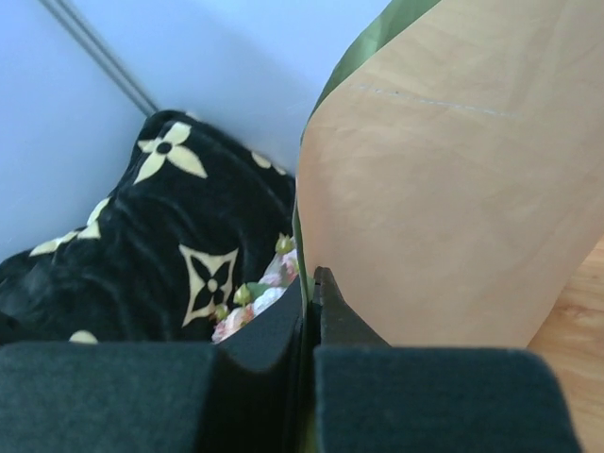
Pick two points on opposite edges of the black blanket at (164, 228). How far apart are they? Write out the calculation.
Actual span ≈ 41.6 cm
Edge pixels: (81, 330), (235, 141)
Span in pixels = √((235 - 81)² + (330 - 141)²) = 244 px
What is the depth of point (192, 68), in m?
0.718
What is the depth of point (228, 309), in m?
0.724
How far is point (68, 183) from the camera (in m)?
0.736
